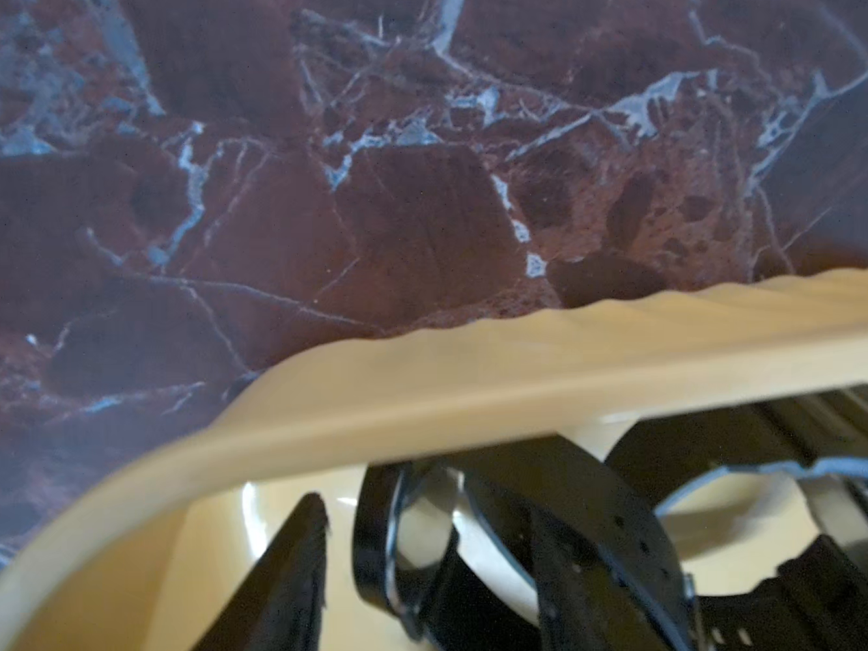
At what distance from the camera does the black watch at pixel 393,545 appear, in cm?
About 8.4 centimeters.
